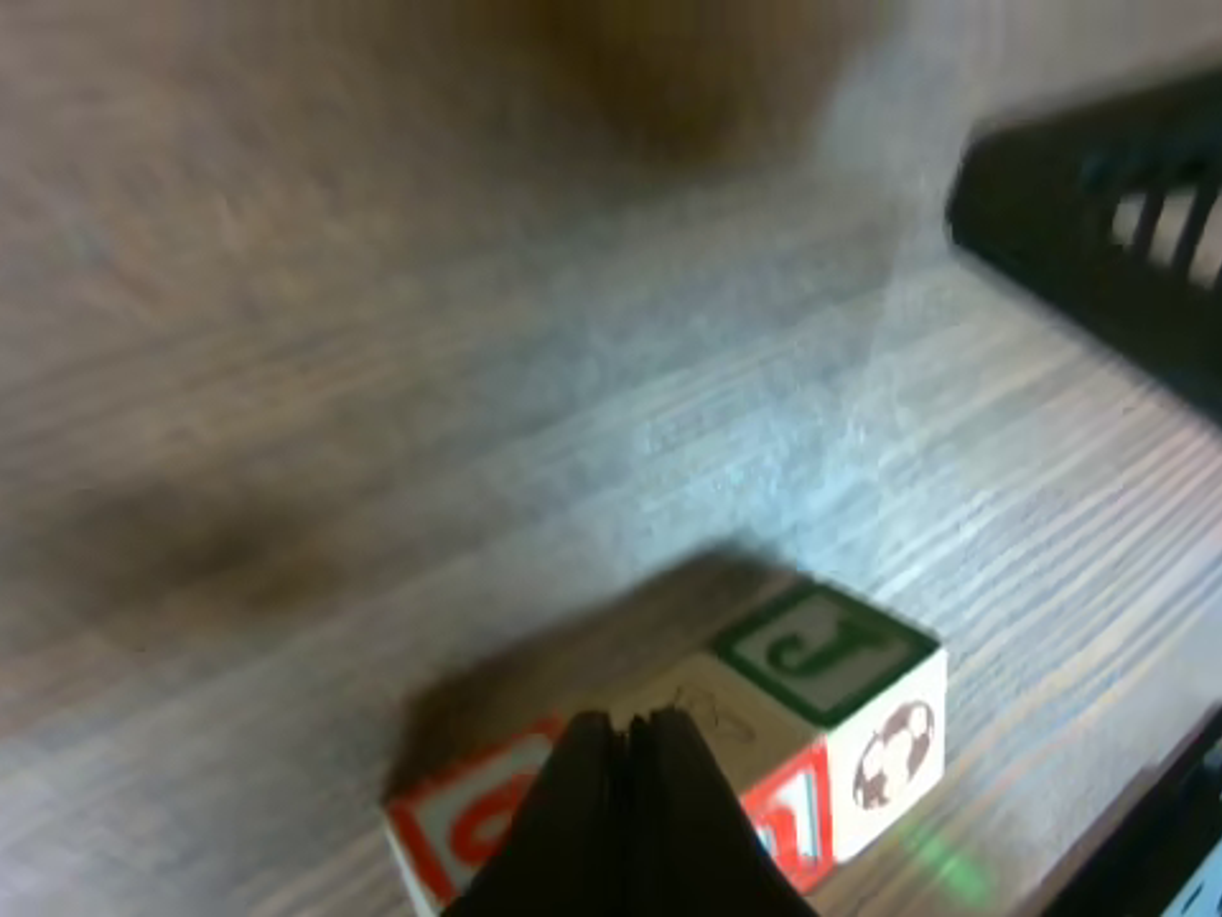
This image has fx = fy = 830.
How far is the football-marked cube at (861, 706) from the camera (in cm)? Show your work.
Real size ~ 4.3 cm
Opposite edges: (792, 588), (918, 801)
Apparent size = sqrt((918 - 792)**2 + (801 - 588)**2) = 247 px
Depth = focal length * real size / apparent size = 830 * 4.3 / 247 = 14.4 cm
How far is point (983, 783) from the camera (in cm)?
23.4
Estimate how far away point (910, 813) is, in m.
0.213
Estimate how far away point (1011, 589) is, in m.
0.209
